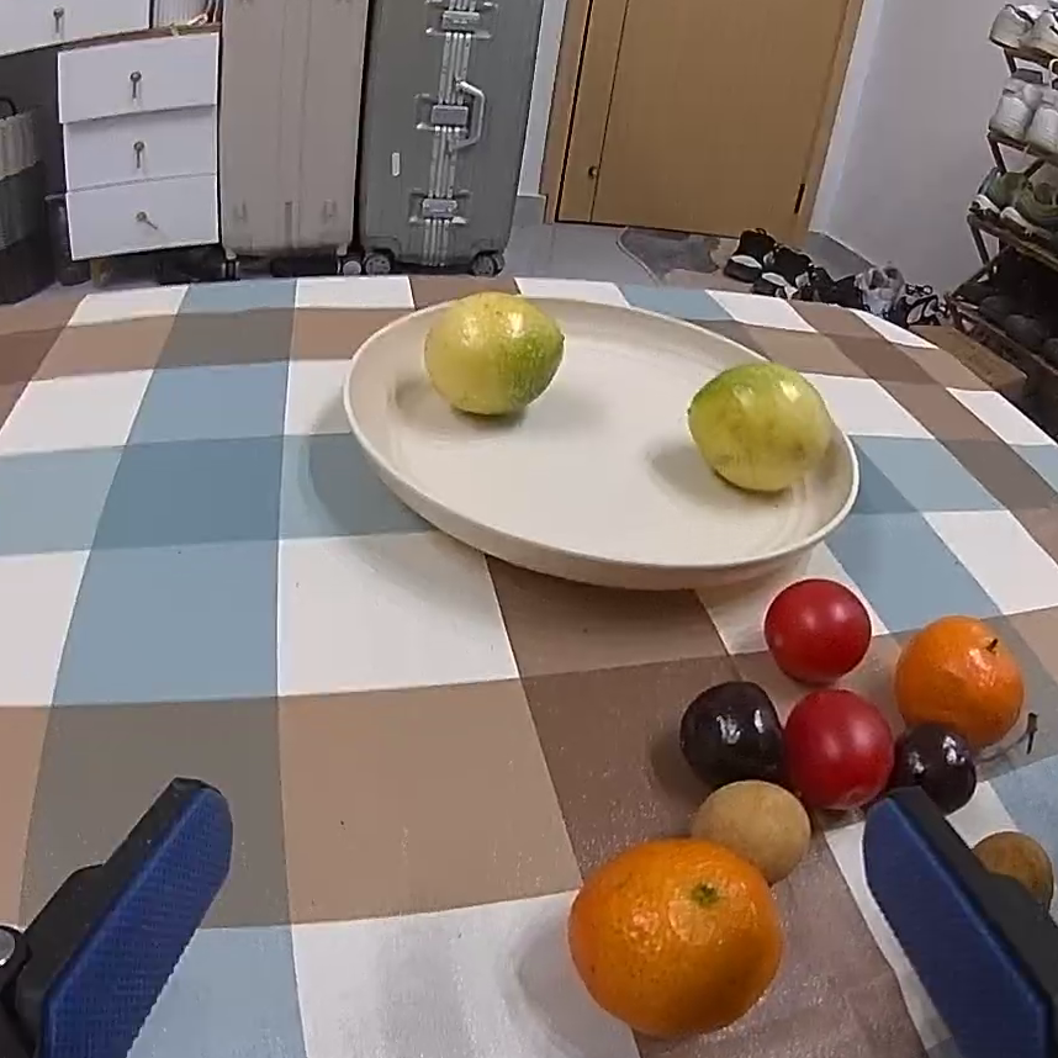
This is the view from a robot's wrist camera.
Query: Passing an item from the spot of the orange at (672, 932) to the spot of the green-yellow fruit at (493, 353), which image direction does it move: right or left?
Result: Left
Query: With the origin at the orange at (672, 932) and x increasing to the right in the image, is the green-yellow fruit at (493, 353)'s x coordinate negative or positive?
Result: Negative
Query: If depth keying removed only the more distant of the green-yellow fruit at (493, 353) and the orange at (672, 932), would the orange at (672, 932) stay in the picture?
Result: Yes
